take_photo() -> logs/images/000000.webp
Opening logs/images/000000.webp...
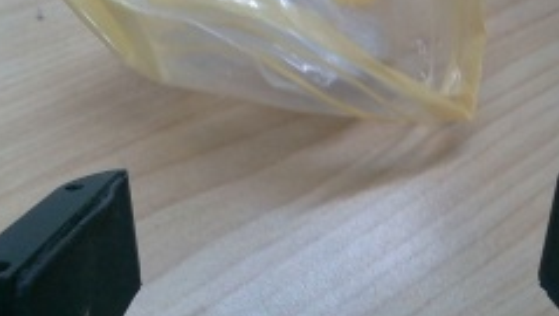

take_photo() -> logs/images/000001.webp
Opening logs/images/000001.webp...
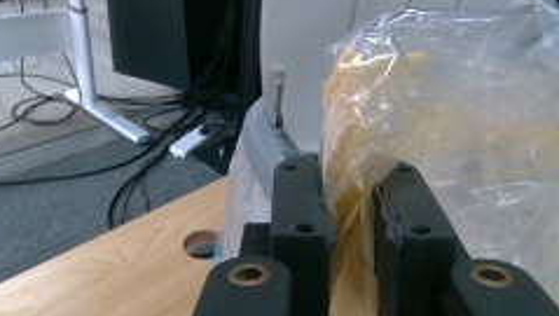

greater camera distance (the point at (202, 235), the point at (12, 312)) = The point at (202, 235).
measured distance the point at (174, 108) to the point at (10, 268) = 98.8 cm.
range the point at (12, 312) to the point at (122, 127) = 154.4 cm.
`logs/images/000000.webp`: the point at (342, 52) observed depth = 14.6 cm.
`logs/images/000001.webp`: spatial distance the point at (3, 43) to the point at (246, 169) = 178.7 cm.
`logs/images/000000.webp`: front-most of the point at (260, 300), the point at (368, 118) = The point at (260, 300).
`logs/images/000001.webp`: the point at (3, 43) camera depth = 175.7 cm.
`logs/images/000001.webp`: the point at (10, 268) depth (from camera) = 129.7 cm.
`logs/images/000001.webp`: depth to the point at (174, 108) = 212.4 cm.
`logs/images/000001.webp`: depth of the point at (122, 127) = 193.0 cm.
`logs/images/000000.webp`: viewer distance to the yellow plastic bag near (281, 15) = 14.4 cm.
